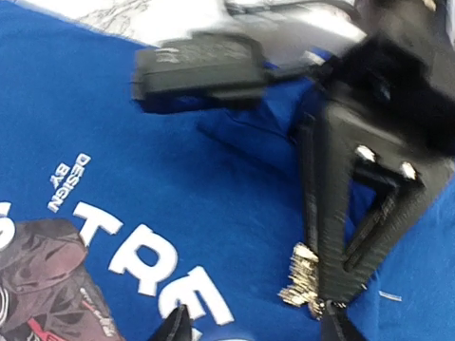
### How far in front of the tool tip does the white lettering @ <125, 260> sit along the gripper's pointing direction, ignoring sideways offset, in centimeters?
approximately 4.7 cm

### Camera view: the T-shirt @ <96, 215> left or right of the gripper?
left

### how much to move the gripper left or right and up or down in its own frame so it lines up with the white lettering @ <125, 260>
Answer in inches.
2.5 in to the left / 0.8 in down

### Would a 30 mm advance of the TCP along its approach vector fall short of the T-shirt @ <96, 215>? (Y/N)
Y

